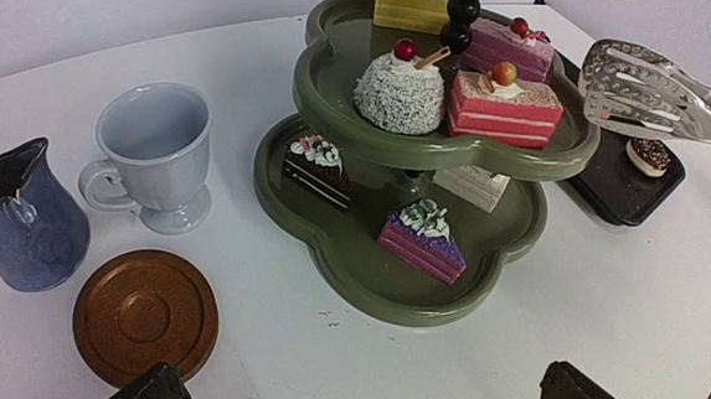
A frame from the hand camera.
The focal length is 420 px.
The dark-blue cup at (34, 224) lies, in relation to the brown saucer at (147, 309), on the left side of it in the image.
In this photo, the way the white cup at (152, 131) must go, left or right, to reach the dark-blue cup at (34, 224) is left.
Vertical direction of the white cup at (152, 131) from the dark-blue cup at (34, 224) in the frame: up
The brown saucer at (147, 309) is the target; the vertical direction the white cup at (152, 131) needs to travel in the image is down.
